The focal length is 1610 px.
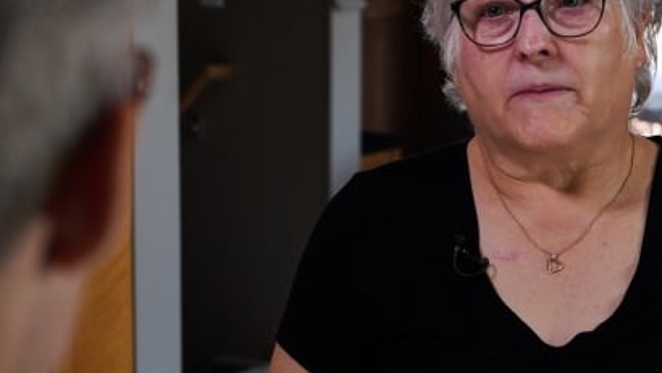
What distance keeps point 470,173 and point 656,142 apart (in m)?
0.21

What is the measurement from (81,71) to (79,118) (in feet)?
0.05

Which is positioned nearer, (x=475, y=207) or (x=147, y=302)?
(x=475, y=207)

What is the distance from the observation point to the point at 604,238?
66.0 inches

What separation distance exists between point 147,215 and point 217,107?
259 cm

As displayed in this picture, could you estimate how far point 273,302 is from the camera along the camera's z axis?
4597mm

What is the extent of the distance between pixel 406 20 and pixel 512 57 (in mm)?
3461

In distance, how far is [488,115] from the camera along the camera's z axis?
1.70 m

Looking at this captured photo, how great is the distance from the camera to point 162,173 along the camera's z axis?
210 centimetres

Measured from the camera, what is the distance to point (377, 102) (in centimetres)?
505

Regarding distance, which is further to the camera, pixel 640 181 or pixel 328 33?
pixel 328 33

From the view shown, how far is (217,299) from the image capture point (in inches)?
186

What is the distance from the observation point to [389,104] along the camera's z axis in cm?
508

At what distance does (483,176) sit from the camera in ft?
5.75

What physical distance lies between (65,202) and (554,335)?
1.14 metres

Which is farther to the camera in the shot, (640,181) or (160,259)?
(160,259)

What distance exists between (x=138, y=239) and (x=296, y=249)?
98.3 inches

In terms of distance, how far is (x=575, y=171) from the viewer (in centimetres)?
170

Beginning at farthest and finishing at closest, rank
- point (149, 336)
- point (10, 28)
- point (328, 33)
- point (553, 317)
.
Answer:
point (328, 33) > point (149, 336) > point (553, 317) > point (10, 28)

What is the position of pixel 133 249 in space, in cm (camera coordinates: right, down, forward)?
(-24, 8, 199)

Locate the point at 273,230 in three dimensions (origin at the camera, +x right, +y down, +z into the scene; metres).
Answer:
(-0.16, 0.12, 4.57)

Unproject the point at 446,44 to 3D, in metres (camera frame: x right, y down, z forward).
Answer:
(0.13, -0.16, 1.75)

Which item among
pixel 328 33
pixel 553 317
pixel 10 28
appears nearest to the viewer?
pixel 10 28
